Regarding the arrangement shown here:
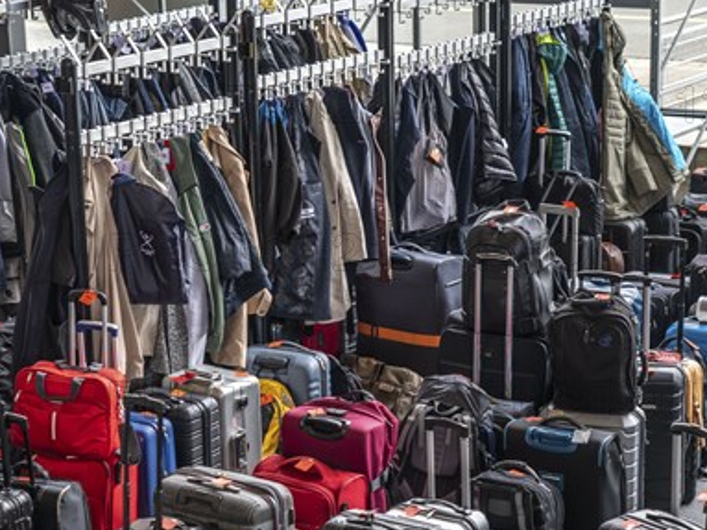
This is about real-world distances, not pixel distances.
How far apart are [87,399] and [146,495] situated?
0.42m

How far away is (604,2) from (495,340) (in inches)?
119

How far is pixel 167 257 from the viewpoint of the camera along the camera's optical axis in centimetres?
625

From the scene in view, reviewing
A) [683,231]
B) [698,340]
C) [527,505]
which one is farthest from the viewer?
[683,231]

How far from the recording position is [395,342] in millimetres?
7291

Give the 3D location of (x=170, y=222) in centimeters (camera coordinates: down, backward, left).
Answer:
(-15, -622, 64)

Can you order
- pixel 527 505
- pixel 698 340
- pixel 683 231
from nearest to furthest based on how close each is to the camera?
pixel 527 505 < pixel 698 340 < pixel 683 231

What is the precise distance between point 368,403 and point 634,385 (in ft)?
2.93

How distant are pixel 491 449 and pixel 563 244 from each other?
1881mm

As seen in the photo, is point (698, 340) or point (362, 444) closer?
point (362, 444)

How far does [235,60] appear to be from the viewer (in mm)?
6956

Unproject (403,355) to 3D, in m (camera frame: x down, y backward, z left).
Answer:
(0.37, -7.27, -0.20)

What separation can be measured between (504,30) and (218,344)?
2.39m

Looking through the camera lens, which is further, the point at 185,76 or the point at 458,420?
the point at 185,76

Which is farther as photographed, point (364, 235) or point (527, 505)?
point (364, 235)

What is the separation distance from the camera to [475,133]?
26.4ft

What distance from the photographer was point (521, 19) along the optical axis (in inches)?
333

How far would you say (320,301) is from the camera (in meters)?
7.25

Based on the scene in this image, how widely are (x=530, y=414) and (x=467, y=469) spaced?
1110 mm

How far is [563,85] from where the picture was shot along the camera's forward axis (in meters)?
8.59

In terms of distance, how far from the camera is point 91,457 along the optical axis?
18.6 ft

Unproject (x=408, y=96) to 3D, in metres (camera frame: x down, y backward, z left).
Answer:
(-0.74, -7.79, -0.24)

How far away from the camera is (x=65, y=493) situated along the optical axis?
17.8ft
